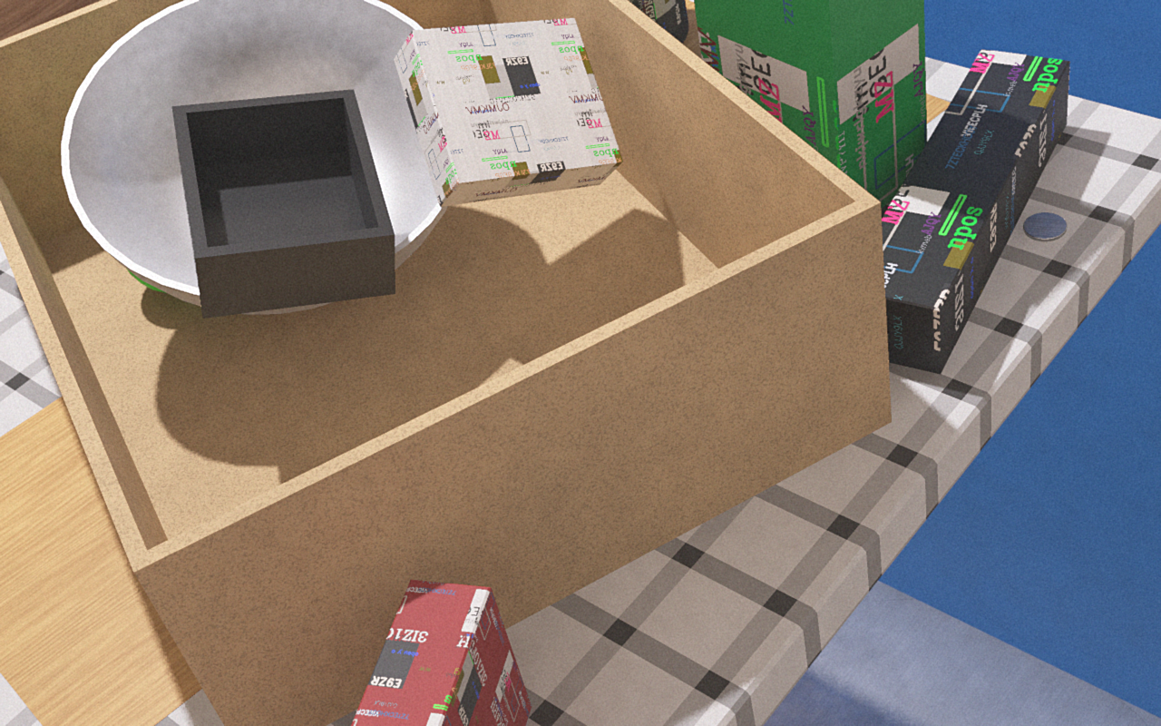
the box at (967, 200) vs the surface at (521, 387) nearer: the surface at (521, 387)
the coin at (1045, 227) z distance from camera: 28.8 inches
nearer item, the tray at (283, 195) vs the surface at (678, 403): the surface at (678, 403)
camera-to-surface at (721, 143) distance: 26.7 inches
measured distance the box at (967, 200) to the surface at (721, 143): 4.6 inches
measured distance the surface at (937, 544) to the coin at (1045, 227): 35.3 inches
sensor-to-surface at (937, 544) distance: 62.2 inches
